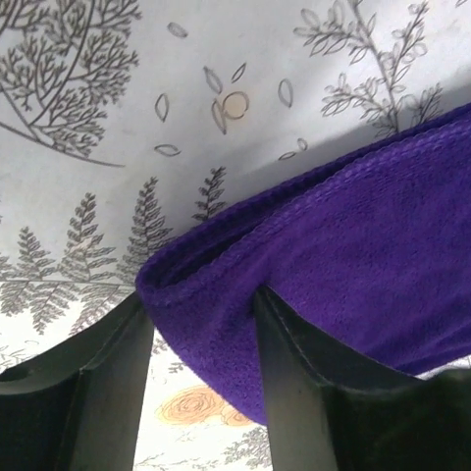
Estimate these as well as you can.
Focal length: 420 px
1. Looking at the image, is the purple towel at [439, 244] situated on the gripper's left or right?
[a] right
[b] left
a
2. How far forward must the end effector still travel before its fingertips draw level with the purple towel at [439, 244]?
1.8 centimeters.
